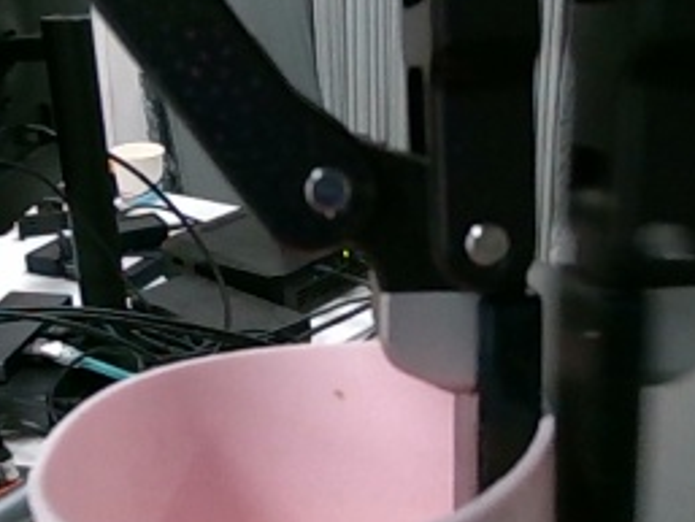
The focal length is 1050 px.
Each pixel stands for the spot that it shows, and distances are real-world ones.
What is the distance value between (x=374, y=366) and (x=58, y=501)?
51 millimetres

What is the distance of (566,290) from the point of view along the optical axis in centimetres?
13.1

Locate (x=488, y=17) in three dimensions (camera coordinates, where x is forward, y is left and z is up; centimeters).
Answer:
(11.3, -1.5, 2.6)

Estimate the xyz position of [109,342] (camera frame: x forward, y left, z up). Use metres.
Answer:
(0.905, 0.202, -0.069)

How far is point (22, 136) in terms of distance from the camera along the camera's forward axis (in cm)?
94.8

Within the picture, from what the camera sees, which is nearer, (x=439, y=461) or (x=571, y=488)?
(x=571, y=488)

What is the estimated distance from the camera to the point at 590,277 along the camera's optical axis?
0.127m

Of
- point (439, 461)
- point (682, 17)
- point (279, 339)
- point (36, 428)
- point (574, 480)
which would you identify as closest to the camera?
point (682, 17)

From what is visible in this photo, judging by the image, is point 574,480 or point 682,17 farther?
point 574,480

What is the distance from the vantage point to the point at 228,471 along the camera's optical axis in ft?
0.536

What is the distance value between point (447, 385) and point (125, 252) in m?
1.082

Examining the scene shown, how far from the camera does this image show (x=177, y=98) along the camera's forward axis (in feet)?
0.393

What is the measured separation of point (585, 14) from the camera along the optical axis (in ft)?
0.407

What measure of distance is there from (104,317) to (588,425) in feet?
2.658

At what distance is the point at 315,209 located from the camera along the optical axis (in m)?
0.124

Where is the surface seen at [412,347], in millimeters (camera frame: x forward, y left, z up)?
(135, -8, -11)

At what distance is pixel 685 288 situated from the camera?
0.125 metres

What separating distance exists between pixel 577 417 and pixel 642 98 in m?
0.043

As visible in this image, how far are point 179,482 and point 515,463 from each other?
52mm

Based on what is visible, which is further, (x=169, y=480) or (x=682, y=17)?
(x=169, y=480)

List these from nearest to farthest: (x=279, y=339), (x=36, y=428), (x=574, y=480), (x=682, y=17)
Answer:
(x=682, y=17)
(x=574, y=480)
(x=36, y=428)
(x=279, y=339)

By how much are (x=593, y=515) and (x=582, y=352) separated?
2.4 cm

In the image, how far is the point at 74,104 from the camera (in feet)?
2.927
